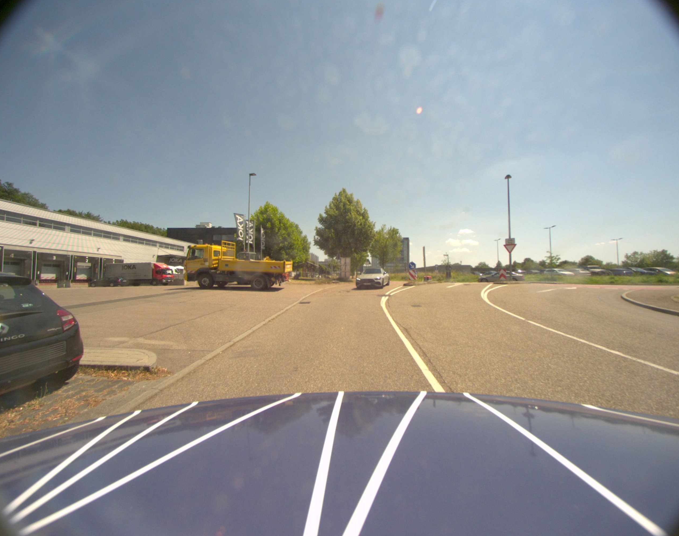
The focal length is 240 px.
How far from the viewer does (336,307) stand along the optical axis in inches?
401

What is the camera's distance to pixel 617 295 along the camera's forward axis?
38.6 feet

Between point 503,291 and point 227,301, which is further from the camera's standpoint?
point 503,291

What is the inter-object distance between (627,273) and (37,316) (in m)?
52.1

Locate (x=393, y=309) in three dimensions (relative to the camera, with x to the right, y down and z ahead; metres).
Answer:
(2.10, 1.62, 9.36)

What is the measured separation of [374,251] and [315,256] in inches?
1501

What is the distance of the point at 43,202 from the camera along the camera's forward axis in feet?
192

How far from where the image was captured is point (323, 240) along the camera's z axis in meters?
27.2

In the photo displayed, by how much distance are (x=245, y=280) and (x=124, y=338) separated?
9.48 m

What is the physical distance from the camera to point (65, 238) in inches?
1286

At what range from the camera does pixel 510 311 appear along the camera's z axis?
8.10 metres

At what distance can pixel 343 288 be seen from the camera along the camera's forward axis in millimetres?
18901

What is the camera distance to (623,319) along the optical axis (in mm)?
6713

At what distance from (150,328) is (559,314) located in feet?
39.2

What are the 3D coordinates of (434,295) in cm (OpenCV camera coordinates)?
(505, 145, 1293)

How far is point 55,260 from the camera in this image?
31.1 metres

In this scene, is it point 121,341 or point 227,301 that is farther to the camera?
point 227,301

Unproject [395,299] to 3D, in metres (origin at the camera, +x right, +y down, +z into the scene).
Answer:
(2.75, 1.55, 11.82)

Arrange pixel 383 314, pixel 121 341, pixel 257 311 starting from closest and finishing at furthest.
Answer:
pixel 121 341, pixel 383 314, pixel 257 311

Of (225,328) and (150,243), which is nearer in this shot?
(225,328)

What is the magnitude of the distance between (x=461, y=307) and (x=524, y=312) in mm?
1895

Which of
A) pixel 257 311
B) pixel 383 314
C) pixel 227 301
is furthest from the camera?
pixel 227 301

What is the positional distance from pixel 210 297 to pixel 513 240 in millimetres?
20576
